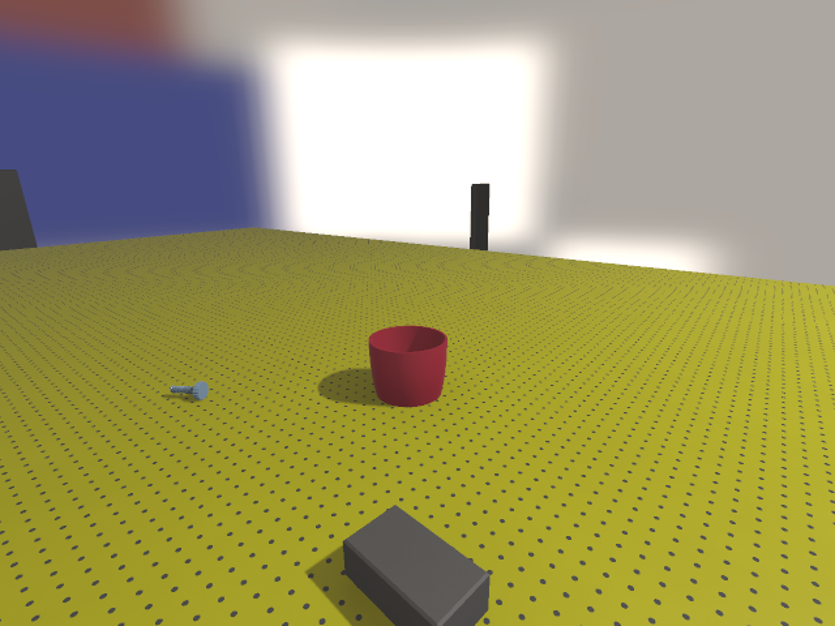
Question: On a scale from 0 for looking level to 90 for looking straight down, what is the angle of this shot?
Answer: Around 17°.

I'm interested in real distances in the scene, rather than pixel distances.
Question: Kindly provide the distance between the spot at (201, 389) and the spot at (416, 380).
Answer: Around 14.5 cm.

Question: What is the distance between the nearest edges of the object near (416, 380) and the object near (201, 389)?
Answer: Around 11.2 cm.

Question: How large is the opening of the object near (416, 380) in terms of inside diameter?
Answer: Around 4.9 cm.

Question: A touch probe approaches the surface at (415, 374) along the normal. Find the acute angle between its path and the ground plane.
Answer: Around 4°.

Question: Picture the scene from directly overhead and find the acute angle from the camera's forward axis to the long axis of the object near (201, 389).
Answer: Around 83°.

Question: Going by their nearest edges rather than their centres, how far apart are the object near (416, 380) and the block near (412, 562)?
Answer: Around 10.3 cm.

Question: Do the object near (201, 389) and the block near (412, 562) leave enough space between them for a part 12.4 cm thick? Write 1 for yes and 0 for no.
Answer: 1

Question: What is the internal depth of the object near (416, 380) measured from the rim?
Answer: Around 3.3 cm.

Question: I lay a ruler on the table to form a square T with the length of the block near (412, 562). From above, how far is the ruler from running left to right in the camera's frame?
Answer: Around 45°.

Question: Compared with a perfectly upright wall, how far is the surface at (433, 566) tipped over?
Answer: Around 90°.

